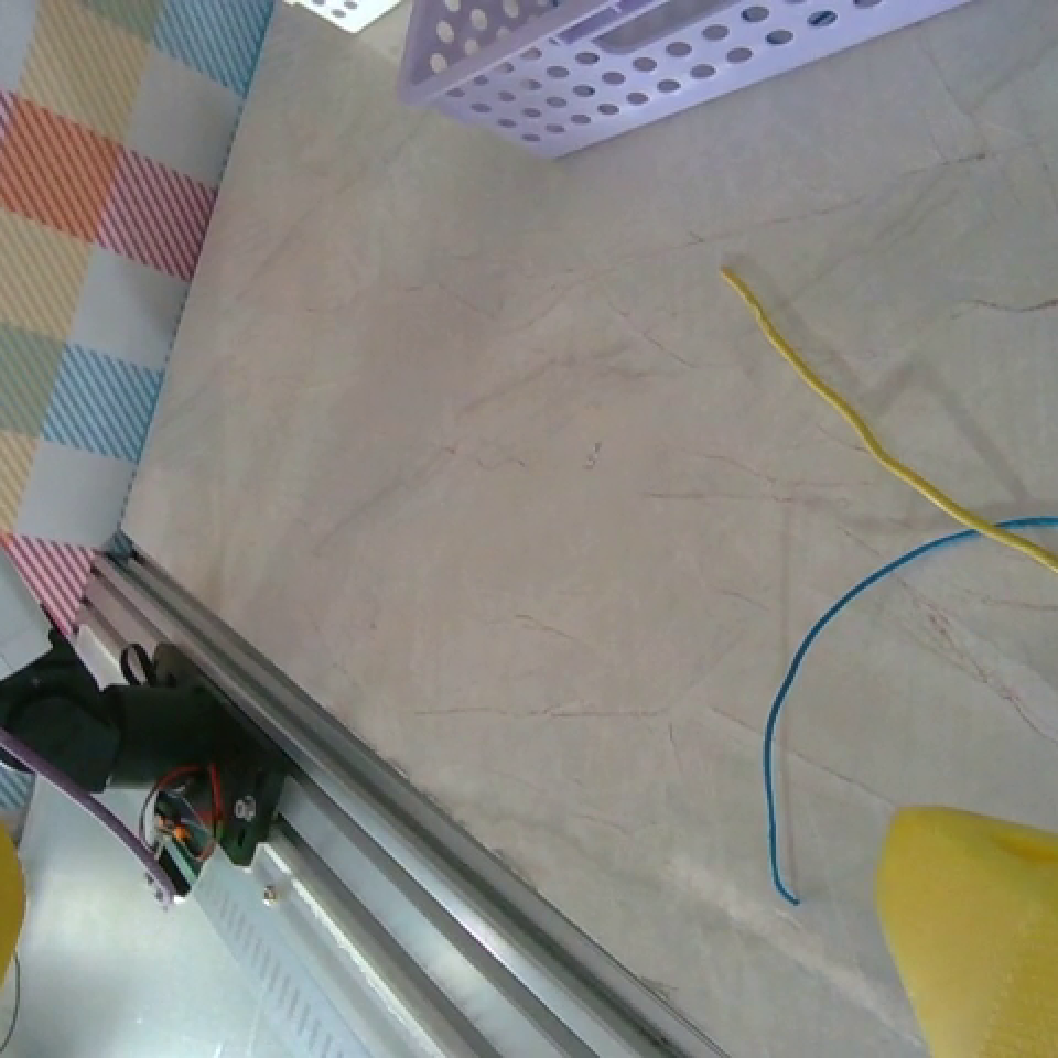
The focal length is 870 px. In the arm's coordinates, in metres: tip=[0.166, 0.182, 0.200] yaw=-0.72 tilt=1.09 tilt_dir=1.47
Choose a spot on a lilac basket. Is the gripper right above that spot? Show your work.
Lilac basket: at (560, 76)
Going straight down, the gripper lands at: (1020, 845)
Gap right in the image ~ -0.076 m
Gap up in the image ~ 0.273 m
Image right, in the arm's axes = (cos(yaw), sin(yaw)) = (cos(-0.72), sin(-0.72)) = (0.752, -0.659)
Image up, in the arm's axes = (-sin(yaw), cos(yaw)) = (0.659, 0.752)
Move = gap right * image right + gap up * image up = -0.076 * (0.752, -0.659) + 0.273 * (0.659, 0.752) = (0.123, 0.255) m
New position = tip + move = (0.166, 0.182) + (0.123, 0.255) = (0.289, 0.437) m
Distance to move = sqrt(0.123**2 + 0.255**2) = 0.283 m
Lined up (within 0.02 m)? 0.283 >= 0.02, so no
